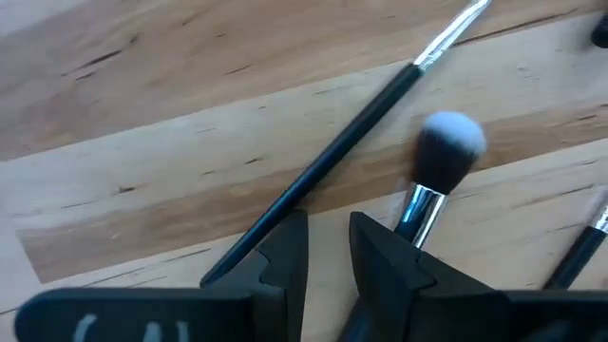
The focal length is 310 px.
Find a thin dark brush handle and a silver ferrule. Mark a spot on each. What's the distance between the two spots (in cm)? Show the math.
Thin dark brush handle: at (400, 85), depth ≈ 9.9 cm
Silver ferrule: at (425, 200), depth ≈ 10.8 cm
Difference in the image plane ≈ 4.0 cm
Depth difference = 10.8 − 9.9 = 0.9 cm
Total distance = √(difference in the image plane² + depth difference²) = √(4.0² + 0.9²) = 4.1 cm
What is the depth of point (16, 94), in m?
0.095
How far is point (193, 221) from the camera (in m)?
0.108
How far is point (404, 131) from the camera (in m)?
0.105
